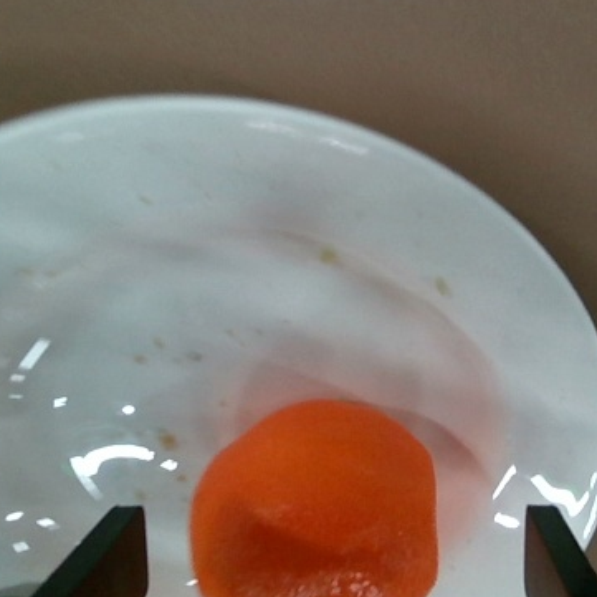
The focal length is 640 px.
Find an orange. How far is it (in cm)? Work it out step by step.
Pixel: (318, 526)
Endpoints: (190, 536), (438, 524)
Size in pixels = √((438 - 190)² + (536 - 524)²) = 248 px
Actual size ≈ 7.0 cm
Distance from the camera = focal length × actual size / size in pixels = 640 × 7.0 / 248 = 18.1 cm
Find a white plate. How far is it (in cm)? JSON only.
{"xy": [42, 253], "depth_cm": 16.8}
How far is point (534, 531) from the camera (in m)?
0.137
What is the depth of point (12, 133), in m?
0.143
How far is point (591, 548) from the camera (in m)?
0.258
